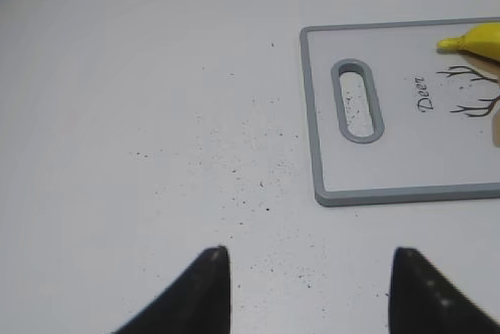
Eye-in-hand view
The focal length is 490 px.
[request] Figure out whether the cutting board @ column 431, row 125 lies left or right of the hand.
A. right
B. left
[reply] A.
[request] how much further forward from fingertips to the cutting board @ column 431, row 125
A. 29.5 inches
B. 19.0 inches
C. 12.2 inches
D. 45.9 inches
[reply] C.
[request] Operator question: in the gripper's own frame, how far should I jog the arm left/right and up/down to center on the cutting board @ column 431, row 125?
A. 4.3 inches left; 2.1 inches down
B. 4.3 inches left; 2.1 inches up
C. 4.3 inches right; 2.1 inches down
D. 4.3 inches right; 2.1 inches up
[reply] C.
